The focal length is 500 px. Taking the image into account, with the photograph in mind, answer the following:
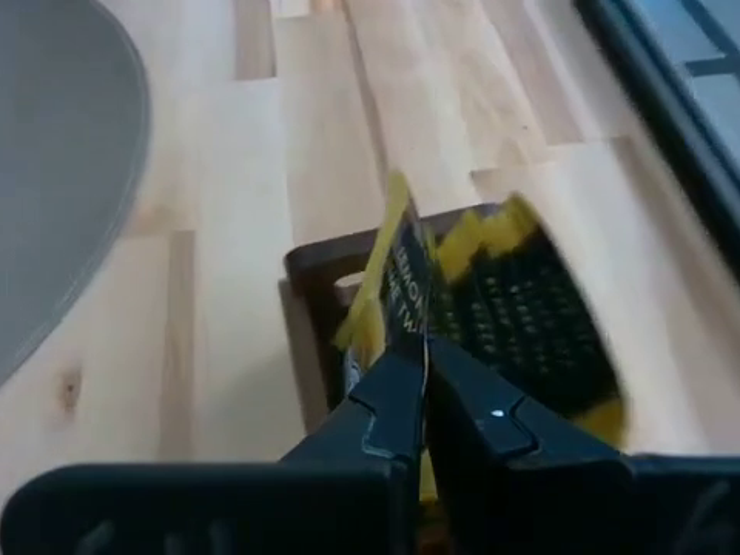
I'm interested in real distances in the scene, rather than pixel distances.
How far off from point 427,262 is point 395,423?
2.38 inches

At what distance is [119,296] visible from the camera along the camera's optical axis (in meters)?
0.216

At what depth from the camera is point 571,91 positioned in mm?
270

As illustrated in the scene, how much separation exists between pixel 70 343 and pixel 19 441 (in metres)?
0.040

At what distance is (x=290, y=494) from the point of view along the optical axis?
1.33 inches

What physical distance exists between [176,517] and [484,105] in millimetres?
267

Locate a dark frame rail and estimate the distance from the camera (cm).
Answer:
[694, 184], 22.7 cm

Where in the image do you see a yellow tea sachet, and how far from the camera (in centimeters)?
[393,293], 12.7 centimeters

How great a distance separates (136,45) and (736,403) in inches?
13.91

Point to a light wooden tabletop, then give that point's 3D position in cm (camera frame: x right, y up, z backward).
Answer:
(225, 232), at (-6.6, 2.1, -23.1)

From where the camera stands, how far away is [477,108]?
26.6 cm

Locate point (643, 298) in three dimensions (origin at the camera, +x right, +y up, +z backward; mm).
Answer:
(116, -9, -208)

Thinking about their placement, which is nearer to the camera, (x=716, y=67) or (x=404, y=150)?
(x=404, y=150)

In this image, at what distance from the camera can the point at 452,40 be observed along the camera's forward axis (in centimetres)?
29.5

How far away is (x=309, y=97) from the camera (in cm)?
27.3

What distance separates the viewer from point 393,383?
80 mm

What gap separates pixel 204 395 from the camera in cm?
19.4

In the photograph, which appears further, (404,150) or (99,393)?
(404,150)

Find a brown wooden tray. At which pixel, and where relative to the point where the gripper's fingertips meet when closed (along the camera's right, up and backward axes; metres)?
[313,279], offset (-0.030, 0.018, -0.040)

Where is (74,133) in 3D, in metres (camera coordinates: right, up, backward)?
(-0.154, 0.075, -0.264)

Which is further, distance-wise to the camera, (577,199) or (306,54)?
(306,54)
